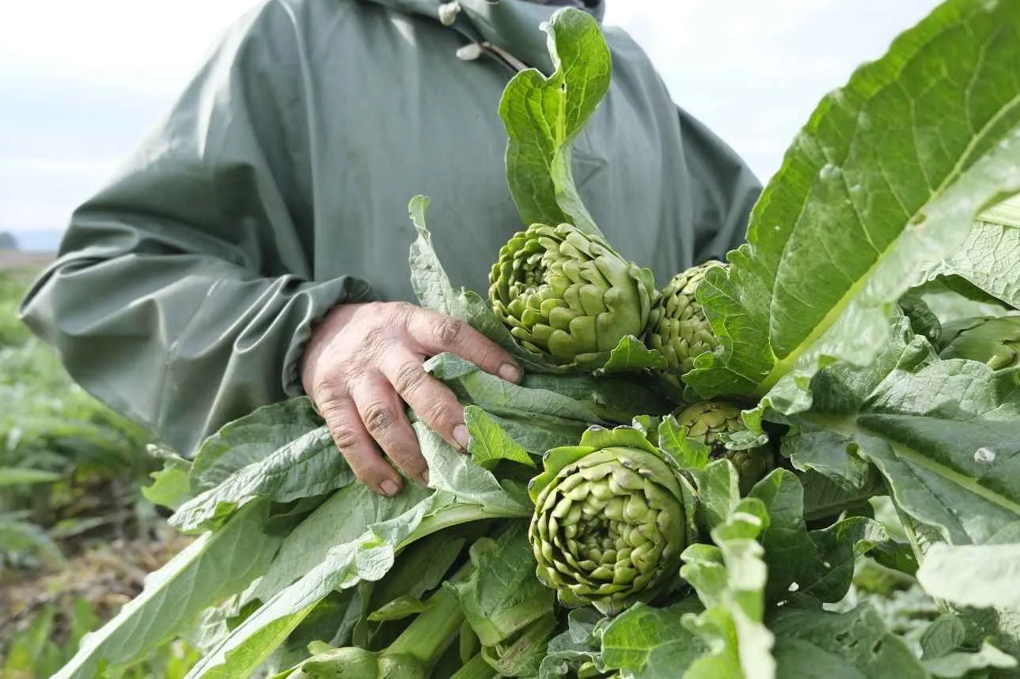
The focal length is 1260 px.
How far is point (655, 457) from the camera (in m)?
0.675
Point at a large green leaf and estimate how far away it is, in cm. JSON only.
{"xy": [555, 121], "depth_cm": 82.0}
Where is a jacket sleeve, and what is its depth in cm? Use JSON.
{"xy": [198, 253], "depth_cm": 102.1}
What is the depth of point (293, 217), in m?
1.035
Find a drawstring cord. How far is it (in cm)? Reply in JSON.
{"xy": [476, 47], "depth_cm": 103.2}
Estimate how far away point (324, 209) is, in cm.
98.8
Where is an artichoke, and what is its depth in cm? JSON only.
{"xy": [609, 520], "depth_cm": 65.5}
